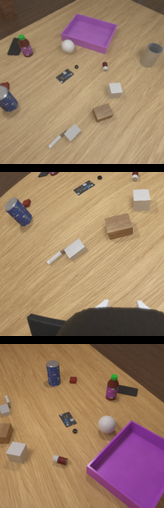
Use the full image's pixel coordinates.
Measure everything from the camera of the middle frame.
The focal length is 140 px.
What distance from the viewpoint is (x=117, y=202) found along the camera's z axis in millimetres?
483

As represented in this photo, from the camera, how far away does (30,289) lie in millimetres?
467

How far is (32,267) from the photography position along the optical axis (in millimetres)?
498

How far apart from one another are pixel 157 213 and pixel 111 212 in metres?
0.156

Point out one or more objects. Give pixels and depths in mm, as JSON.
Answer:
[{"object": "card", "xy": [84, 187], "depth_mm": 572}, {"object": "marker", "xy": [56, 256], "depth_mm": 462}, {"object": "block", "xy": [119, 226], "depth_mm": 396}, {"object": "battery", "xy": [135, 176], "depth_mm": 479}, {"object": "can", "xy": [18, 212], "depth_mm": 523}]

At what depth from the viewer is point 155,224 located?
40.3cm

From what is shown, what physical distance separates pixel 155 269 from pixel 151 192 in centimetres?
30.1

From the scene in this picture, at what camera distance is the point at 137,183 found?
49.3cm

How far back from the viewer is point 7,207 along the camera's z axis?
50.1 centimetres

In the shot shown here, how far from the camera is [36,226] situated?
57.1 cm

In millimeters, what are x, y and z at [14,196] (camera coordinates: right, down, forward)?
(-419, -324, 753)

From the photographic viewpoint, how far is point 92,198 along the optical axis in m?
0.531

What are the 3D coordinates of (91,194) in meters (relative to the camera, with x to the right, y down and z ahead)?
(0.029, -0.239, 0.543)
